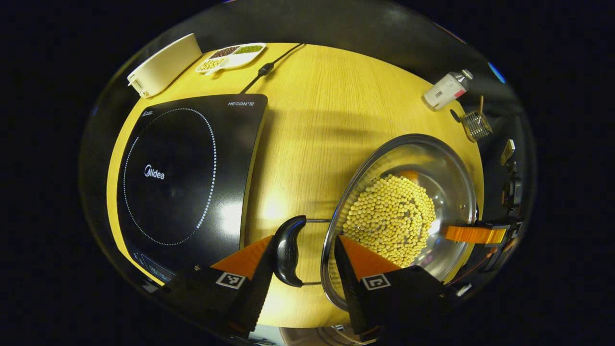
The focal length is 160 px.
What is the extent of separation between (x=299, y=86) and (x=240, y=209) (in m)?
0.22

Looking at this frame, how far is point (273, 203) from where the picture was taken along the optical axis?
0.17m

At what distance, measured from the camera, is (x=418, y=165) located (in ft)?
0.57

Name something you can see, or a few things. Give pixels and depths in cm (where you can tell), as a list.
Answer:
- cooktop [187, 173]: 12.6 cm
- tabletop [326, 96]: 20.8 cm
- toaster [161, 65]
- pot [451, 163]
- table [307, 120]: 19.7 cm

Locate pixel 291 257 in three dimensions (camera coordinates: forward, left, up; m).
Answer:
(0.106, 0.012, -0.073)

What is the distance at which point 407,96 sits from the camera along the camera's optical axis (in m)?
0.24

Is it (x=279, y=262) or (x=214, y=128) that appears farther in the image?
(x=214, y=128)

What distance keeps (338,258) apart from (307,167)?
0.12 m

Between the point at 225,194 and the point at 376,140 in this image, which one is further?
the point at 376,140

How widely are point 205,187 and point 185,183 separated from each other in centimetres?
2.8

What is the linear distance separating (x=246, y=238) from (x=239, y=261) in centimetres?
8.2

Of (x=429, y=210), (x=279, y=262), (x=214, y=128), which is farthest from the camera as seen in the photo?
(x=429, y=210)

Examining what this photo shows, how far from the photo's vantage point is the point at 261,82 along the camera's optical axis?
0.655 ft

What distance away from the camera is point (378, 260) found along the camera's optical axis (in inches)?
3.46

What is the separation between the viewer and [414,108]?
239 millimetres

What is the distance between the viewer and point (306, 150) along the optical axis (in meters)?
0.19

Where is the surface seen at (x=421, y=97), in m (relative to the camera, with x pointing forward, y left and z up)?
(0.253, -0.284, 0.224)

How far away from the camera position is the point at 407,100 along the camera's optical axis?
24.0 centimetres
